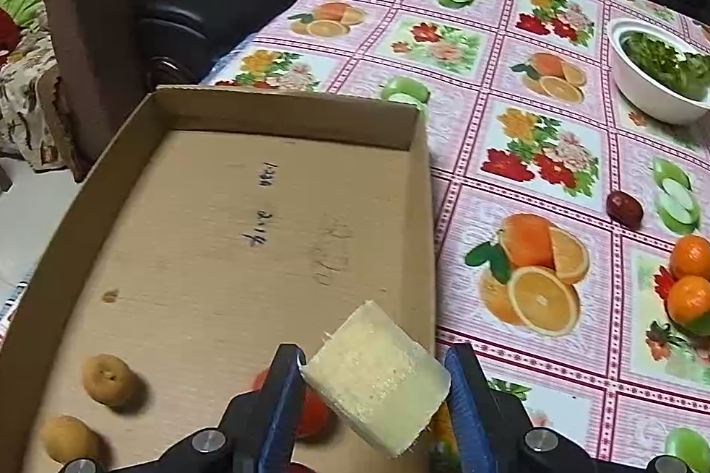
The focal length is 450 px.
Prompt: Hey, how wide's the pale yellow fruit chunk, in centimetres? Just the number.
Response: 3.3

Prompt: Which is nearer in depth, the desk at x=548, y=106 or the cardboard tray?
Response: cardboard tray

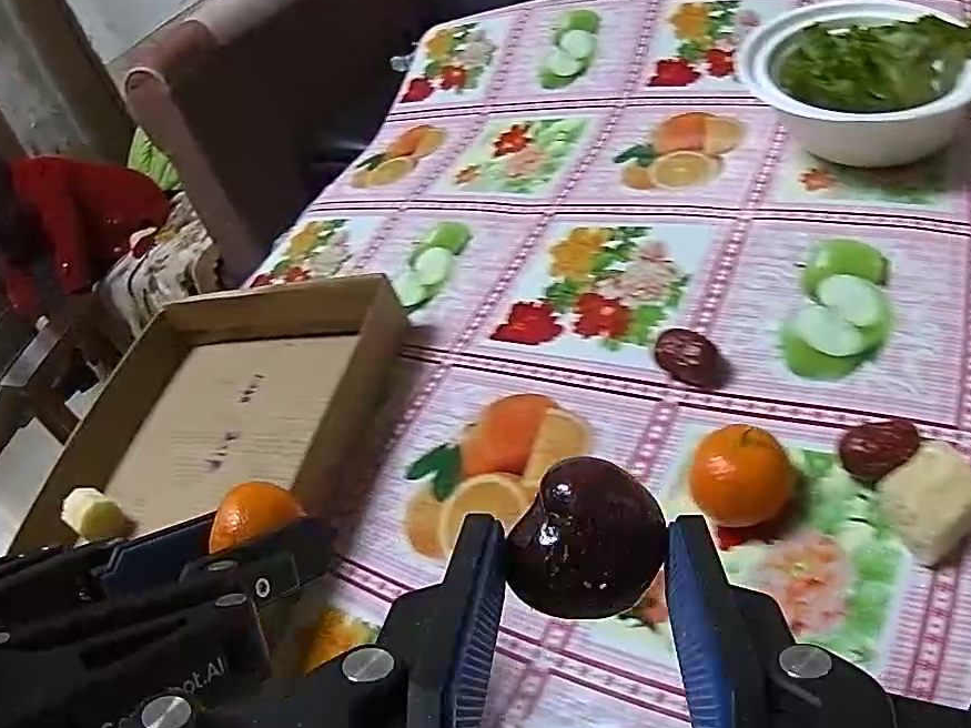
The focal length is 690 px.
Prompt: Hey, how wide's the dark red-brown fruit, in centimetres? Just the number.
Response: 2.7

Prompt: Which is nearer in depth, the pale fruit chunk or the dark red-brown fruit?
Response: dark red-brown fruit

